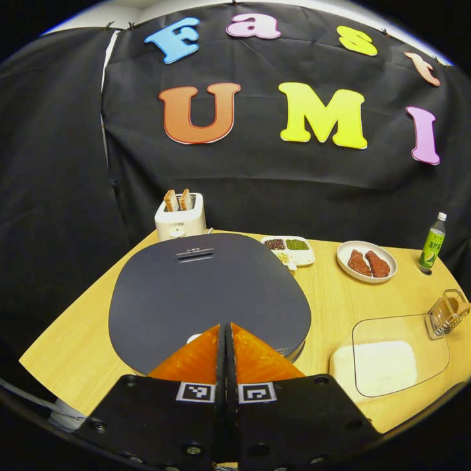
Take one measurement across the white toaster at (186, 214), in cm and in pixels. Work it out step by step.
Physical size ~ 13.9 cm
Edges: (154, 220), (204, 212)
Apparent size = sqrt((204 - 154)**2 + (220 - 212)**2) = 51 px
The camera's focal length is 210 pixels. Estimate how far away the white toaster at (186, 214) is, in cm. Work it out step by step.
Depth = focal length * physical size / apparent size = 210 * 13.9 / 51 = 57.2 cm
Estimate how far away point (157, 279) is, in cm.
20.8
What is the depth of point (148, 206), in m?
0.90
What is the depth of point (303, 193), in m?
0.79
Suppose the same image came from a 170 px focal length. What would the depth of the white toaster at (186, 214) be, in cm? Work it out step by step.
Depth = focal length * physical size / apparent size = 170 * 13.9 / 51 = 46.3 cm
